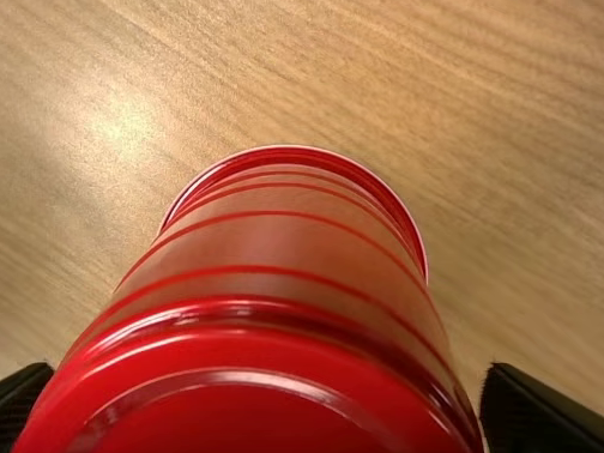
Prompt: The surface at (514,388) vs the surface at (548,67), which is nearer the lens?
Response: surface at (514,388)

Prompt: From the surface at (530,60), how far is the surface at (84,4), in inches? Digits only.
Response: 6

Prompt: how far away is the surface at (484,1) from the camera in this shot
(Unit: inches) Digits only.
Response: 6

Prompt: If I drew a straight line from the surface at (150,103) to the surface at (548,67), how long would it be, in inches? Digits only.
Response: 5

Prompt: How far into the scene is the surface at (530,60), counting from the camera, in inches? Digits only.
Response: 6

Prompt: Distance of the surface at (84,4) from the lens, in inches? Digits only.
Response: 6

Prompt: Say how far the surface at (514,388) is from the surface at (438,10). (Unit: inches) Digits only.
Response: 5

